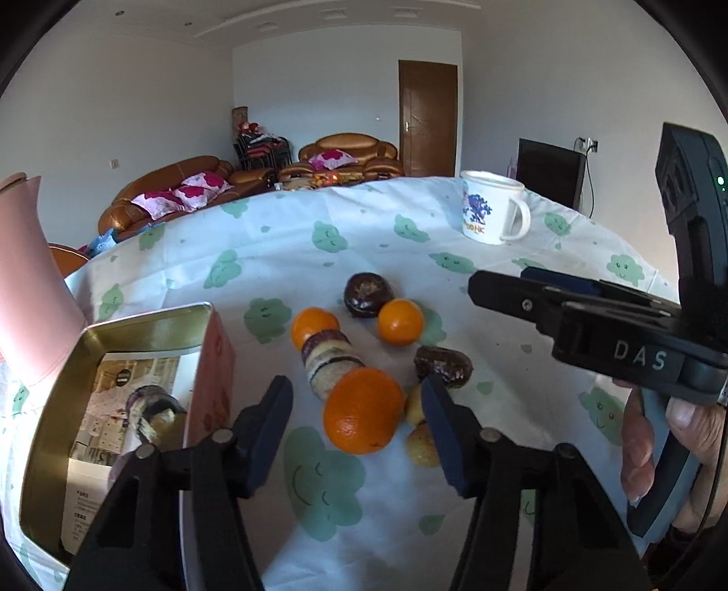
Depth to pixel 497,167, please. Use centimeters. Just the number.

255

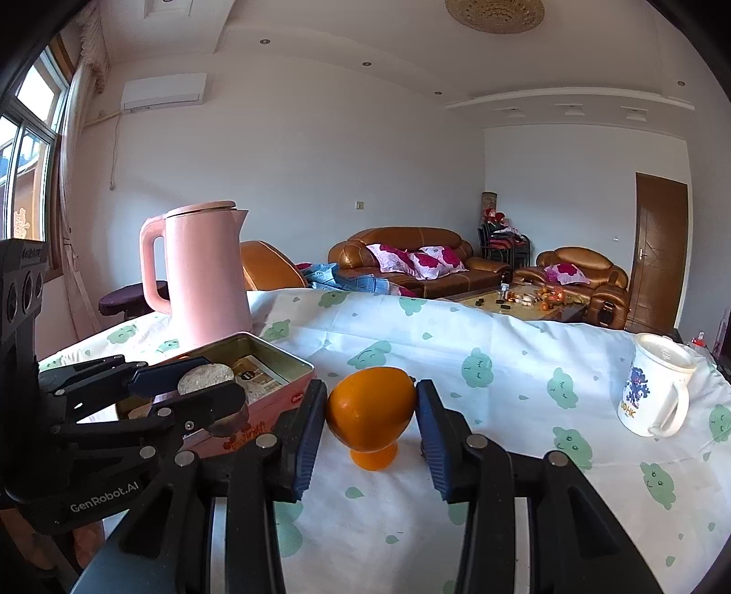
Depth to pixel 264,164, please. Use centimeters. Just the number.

221

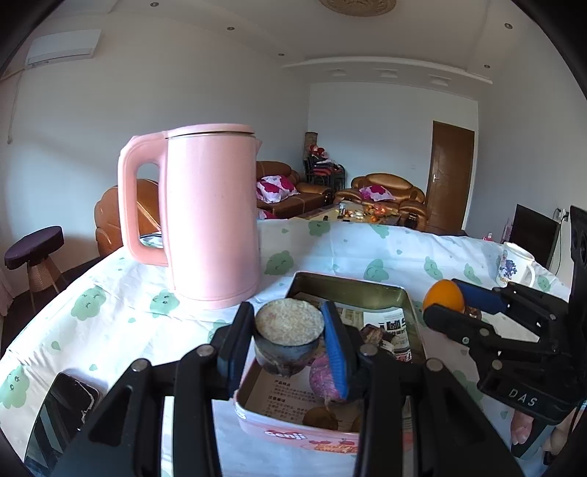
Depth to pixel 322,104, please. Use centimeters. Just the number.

397

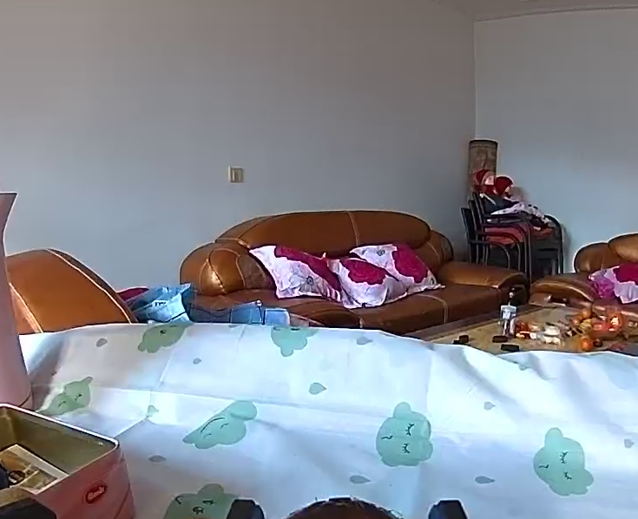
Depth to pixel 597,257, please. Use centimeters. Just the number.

355

